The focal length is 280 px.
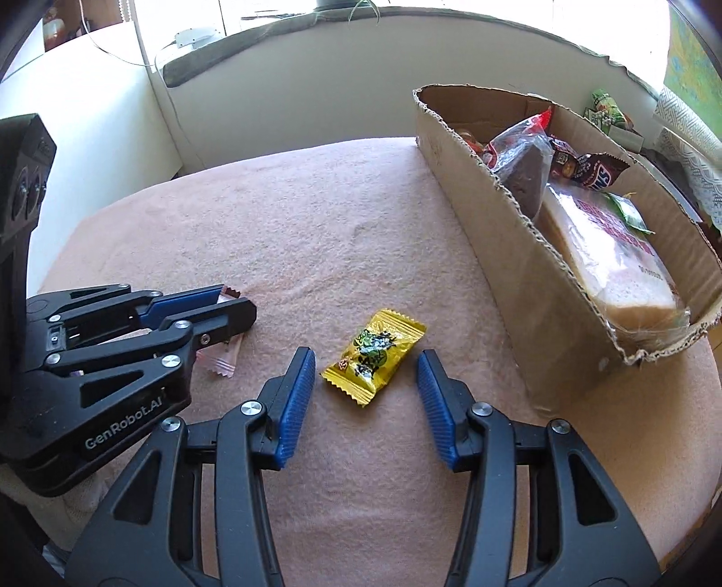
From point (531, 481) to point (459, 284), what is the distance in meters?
0.107

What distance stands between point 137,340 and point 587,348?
153mm

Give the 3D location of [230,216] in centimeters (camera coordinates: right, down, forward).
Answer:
(-11.1, -5.7, 21.0)

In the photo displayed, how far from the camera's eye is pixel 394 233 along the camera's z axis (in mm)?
176

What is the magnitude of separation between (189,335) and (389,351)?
85 millimetres

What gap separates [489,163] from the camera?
12.5 centimetres

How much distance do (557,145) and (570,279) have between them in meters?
0.126

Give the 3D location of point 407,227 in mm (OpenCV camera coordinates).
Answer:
(29, -38, 178)

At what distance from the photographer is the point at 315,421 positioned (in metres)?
0.108

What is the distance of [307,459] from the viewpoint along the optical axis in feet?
0.319

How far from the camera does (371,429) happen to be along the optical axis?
4.08 inches

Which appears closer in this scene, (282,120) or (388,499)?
(388,499)

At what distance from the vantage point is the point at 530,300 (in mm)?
91

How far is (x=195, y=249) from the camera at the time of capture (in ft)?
0.628

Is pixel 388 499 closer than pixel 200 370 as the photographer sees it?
Yes

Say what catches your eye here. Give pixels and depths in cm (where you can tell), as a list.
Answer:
- cardboard box (506, 253): 10.6 cm
- bagged white loaf (618, 267)
- yellow candy packet (375, 355): 11.7 cm
- clear bag (524, 167)

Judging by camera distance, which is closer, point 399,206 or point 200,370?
point 200,370

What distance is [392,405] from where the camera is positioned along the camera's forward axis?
0.109 m
